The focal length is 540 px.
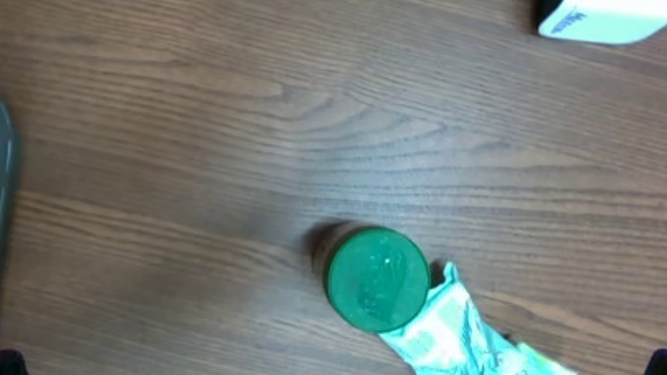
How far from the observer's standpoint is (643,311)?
1.478 feet

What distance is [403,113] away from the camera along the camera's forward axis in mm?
427

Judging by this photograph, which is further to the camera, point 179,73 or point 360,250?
point 179,73

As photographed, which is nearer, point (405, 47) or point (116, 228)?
point (116, 228)

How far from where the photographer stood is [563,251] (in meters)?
0.442

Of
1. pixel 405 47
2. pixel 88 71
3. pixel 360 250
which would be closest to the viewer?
pixel 360 250

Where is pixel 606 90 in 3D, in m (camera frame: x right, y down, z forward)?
(0.222, -0.079, 0.450)

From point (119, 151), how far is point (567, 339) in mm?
383

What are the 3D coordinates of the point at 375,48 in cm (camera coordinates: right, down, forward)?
(3.2, -10.9, 42.5)

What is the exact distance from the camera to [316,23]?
41.9 cm

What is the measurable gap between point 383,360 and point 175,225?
19.2 centimetres

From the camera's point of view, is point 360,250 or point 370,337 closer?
point 360,250

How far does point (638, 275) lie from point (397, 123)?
9.26 inches

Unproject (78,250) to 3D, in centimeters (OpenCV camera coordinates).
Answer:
(-19.2, 4.7, 39.2)

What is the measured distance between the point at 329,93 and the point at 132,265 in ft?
0.655

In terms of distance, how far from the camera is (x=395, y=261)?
33.4cm

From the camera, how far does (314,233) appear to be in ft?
1.362

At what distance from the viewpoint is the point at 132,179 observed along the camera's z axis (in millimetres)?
398

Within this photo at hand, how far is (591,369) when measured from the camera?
444 mm

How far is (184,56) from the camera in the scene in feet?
1.328

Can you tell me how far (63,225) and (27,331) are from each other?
0.084 m

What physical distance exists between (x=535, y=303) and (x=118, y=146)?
350mm

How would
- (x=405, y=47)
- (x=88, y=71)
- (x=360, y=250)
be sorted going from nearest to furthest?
(x=360, y=250), (x=88, y=71), (x=405, y=47)
